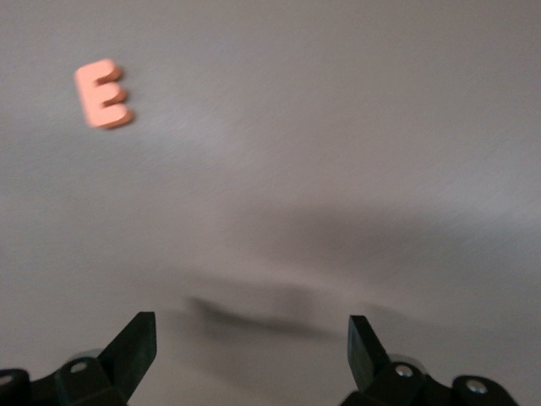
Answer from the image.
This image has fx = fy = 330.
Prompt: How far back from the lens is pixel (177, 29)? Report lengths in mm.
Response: 174

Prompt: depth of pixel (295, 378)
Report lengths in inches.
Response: 7.2

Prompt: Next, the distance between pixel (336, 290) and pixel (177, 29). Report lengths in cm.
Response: 16.6

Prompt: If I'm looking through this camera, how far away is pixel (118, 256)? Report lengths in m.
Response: 0.184

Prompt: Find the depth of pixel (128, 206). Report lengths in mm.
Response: 182

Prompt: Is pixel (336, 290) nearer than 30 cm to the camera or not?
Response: Yes.

